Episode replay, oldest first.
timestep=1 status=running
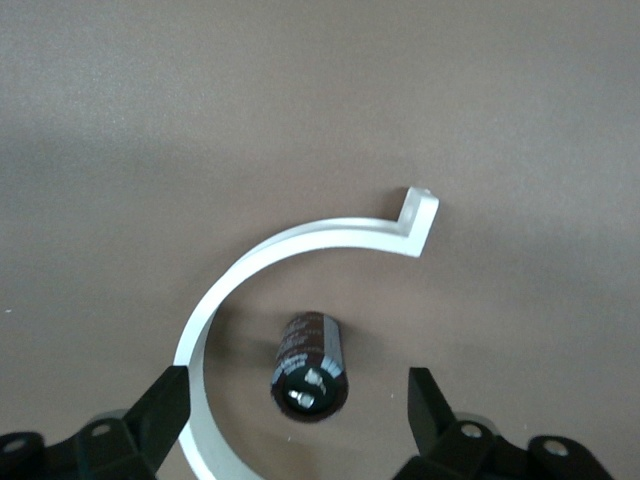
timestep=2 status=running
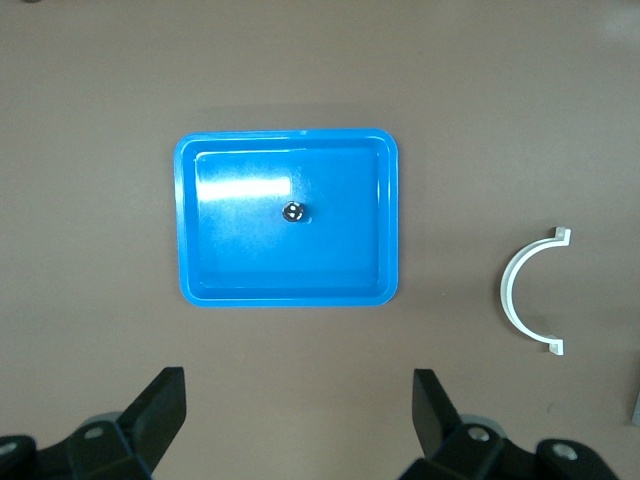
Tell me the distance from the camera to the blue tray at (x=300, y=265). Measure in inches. 24 inches.
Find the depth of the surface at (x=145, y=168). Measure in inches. 24 inches.
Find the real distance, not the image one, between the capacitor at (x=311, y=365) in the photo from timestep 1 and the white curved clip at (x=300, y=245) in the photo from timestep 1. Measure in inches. 2 inches.
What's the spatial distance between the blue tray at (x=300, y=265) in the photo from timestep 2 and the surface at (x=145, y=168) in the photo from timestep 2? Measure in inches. 11 inches.
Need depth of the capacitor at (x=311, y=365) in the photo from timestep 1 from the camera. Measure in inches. 6 inches.
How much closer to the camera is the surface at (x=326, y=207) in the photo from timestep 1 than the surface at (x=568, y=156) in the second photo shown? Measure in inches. 16 inches.
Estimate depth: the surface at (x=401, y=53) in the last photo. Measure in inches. 23 inches.
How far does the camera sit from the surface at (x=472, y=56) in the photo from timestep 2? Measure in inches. 23 inches.
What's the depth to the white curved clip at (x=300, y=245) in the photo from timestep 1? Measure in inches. 6 inches.
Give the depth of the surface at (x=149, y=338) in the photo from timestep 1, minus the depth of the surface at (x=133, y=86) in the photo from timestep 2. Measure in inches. -16 inches.
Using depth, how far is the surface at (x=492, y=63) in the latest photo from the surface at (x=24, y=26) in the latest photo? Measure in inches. 28 inches.
